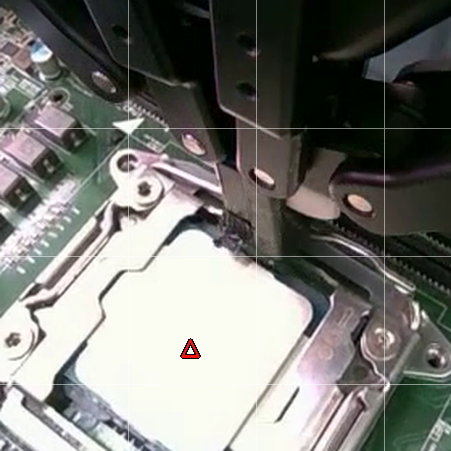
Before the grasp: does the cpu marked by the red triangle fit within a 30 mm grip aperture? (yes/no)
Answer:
No
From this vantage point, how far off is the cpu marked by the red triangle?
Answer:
I'd estimate 141 mm.
